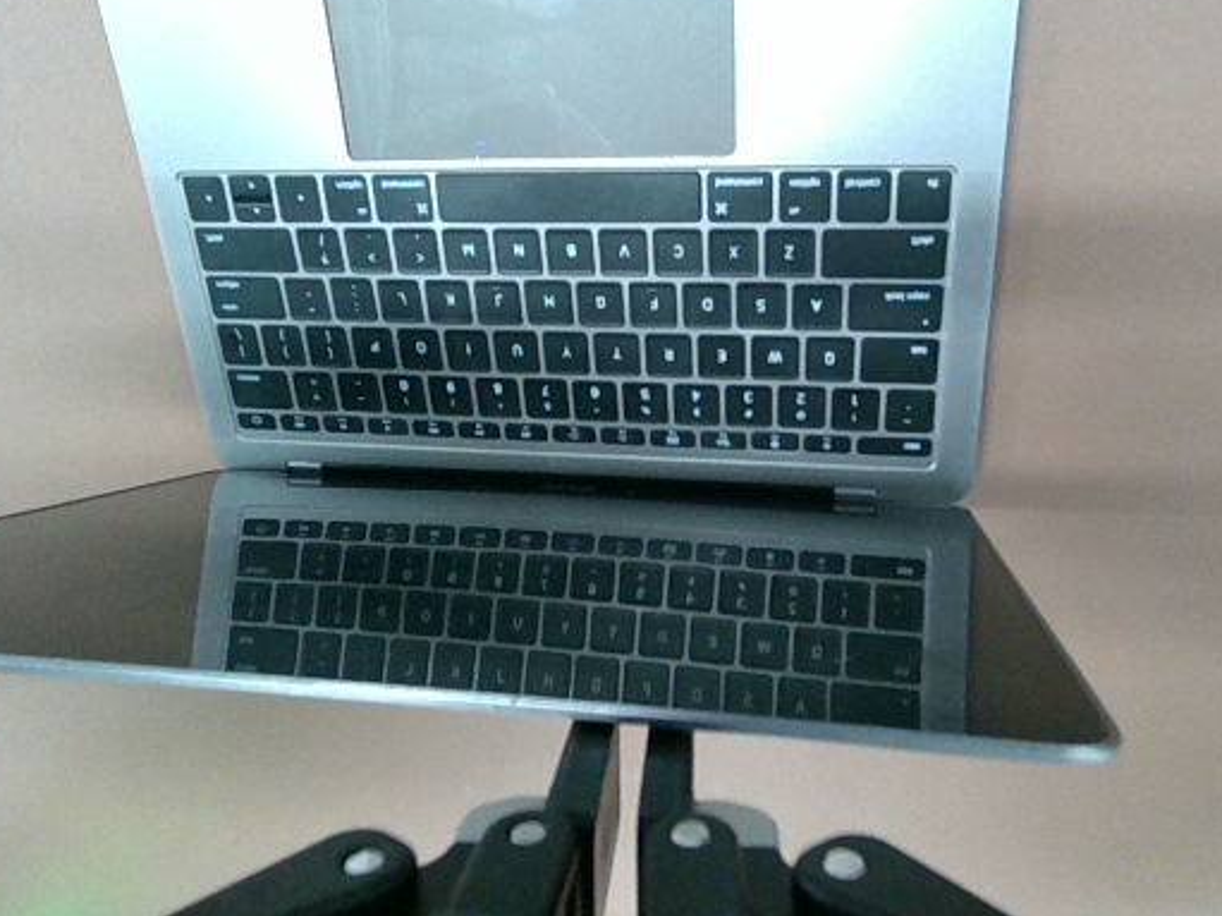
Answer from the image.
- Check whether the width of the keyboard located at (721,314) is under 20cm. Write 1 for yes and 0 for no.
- 1
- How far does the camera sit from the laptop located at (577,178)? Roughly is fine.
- approximately 31cm
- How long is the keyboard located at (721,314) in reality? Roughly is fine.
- approximately 27cm
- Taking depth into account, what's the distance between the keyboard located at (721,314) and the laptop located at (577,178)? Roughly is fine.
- approximately 7cm
